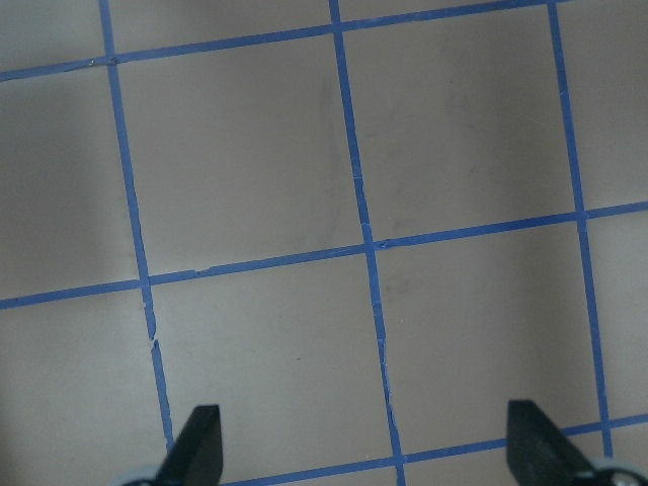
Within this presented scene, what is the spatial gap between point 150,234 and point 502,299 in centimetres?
38.6

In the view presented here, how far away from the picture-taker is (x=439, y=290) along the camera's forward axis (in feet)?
1.678

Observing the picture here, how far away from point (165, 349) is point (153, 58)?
309 mm

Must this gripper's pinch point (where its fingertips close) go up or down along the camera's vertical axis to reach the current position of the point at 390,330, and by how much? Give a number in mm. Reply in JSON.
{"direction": "down", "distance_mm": 36}

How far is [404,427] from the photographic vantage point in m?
0.516

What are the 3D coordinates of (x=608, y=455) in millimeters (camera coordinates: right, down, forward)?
(318, 237, 525)

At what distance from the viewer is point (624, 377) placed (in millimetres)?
522

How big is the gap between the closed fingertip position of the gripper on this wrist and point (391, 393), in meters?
0.374

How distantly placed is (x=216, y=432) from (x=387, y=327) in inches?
15.17

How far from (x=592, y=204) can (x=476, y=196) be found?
12.9cm

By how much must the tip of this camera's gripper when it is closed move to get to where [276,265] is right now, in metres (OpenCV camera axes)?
(-0.064, -0.035, 0.344)

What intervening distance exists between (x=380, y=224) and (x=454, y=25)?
22.6cm

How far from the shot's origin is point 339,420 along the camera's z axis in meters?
0.513

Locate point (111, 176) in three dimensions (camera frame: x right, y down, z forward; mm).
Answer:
(-225, -72, 495)

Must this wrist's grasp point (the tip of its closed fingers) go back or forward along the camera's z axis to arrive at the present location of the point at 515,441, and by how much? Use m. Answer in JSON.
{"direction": "back", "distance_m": 0.021}

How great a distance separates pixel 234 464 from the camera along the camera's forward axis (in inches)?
20.13

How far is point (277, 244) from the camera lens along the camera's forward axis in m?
0.504

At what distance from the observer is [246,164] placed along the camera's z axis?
49.9 cm

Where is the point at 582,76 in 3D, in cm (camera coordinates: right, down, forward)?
(27.9, -18.2, 50.7)

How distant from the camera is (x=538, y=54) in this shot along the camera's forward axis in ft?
1.656

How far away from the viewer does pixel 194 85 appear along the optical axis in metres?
0.494
